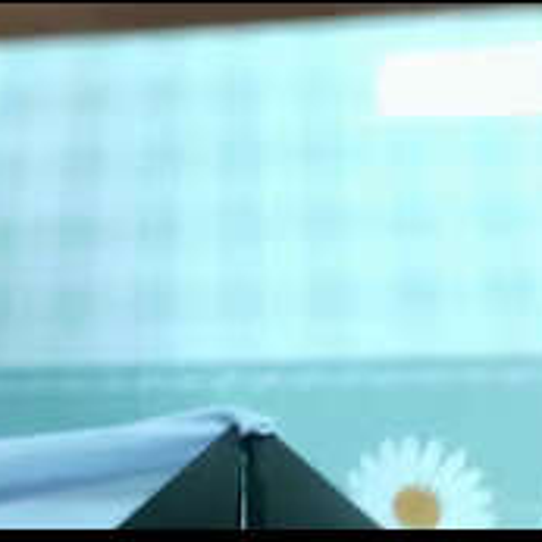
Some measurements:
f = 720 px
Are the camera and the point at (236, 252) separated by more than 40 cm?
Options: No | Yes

Yes

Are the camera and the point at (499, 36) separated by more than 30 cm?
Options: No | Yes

Yes

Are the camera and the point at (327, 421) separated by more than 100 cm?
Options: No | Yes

No

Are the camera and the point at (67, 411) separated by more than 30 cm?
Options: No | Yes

Yes

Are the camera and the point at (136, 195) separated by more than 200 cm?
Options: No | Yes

No

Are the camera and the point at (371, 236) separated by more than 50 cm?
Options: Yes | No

Yes

